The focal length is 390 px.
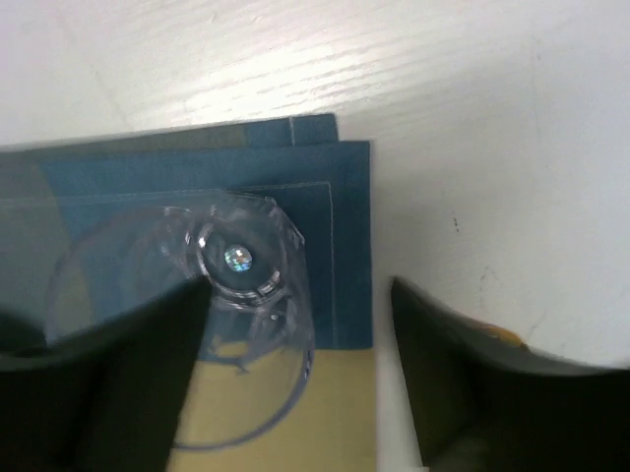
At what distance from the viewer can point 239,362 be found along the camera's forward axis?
219mm

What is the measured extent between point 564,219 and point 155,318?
19.3 centimetres

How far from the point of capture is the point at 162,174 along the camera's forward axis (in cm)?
19.3

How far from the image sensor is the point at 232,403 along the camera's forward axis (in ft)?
0.748

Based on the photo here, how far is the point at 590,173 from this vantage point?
185 mm

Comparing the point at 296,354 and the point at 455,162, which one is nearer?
the point at 455,162

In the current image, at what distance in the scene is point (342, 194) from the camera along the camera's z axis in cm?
19.2

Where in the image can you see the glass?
(236, 295)

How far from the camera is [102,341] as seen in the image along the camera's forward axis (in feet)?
0.270

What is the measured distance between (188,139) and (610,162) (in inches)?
8.07

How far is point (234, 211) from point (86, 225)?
8.2cm

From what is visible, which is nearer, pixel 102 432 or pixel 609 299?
pixel 102 432

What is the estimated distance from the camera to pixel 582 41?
170 millimetres

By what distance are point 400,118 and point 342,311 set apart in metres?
0.103

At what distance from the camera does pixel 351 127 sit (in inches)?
7.25

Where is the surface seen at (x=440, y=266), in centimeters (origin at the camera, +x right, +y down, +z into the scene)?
(6.5, 1.3, 20.1)

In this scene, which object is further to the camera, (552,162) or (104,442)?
(552,162)

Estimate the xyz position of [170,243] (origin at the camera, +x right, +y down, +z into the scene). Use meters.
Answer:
(-0.074, 0.001, 0.198)
